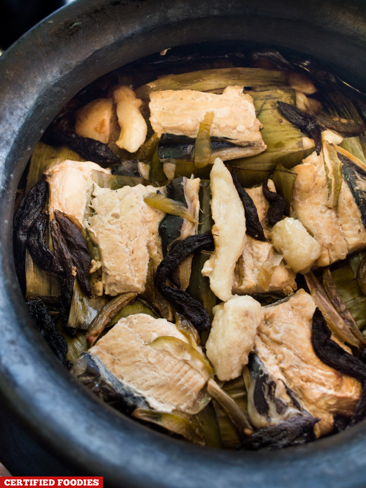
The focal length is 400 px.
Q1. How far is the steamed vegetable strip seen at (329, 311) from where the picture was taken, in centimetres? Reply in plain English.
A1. From the lens, the steamed vegetable strip seen at (329, 311) is about 23 cm away.

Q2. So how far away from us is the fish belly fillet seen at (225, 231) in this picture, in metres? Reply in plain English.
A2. The depth of the fish belly fillet seen at (225, 231) is 0.24 m.

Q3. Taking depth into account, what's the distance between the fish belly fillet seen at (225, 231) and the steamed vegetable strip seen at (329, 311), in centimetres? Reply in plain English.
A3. The 3D distance between the fish belly fillet seen at (225, 231) and the steamed vegetable strip seen at (329, 311) comes to 8 cm.

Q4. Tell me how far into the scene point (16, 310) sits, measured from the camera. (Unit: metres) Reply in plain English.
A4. Point (16, 310) has a depth from the camera of 0.18 m.

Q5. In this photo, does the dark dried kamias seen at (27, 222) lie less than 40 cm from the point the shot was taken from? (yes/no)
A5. Yes

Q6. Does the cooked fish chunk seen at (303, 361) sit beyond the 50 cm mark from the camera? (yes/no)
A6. No

